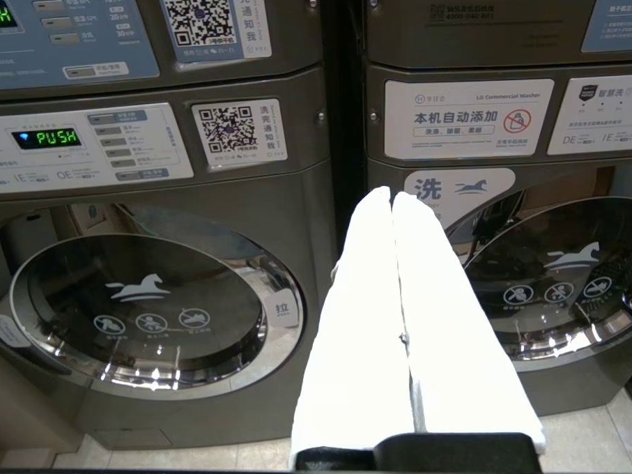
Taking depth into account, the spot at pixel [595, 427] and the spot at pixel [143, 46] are 53.0 inches apart.
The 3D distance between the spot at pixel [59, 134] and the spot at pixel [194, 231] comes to 8.2 inches.
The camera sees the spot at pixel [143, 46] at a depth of 18.5 inches.
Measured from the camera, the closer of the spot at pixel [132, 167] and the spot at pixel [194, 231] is the spot at pixel [132, 167].
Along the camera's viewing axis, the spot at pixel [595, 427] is 45.6 inches out.
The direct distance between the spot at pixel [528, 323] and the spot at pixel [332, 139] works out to 21.8 inches.
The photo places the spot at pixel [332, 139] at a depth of 24.2 inches.
